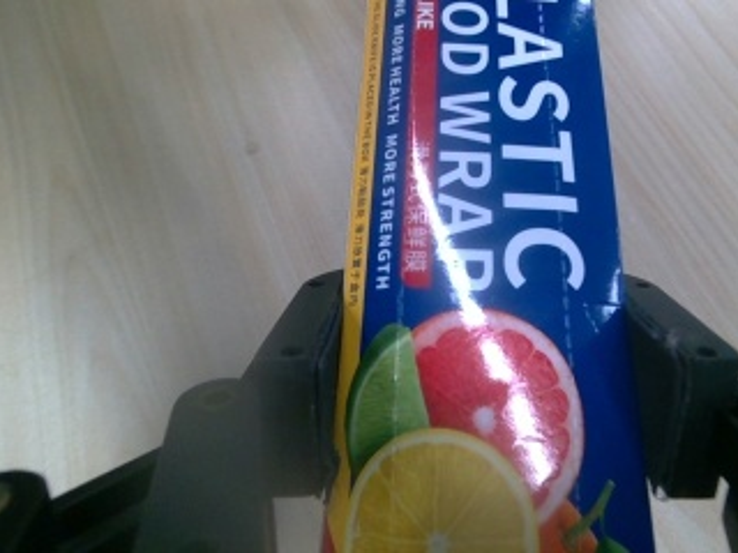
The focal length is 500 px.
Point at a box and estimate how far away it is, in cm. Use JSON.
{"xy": [487, 429], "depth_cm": 6.7}
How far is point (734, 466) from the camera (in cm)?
6.6
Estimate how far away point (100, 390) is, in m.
0.179
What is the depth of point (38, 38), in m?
0.235
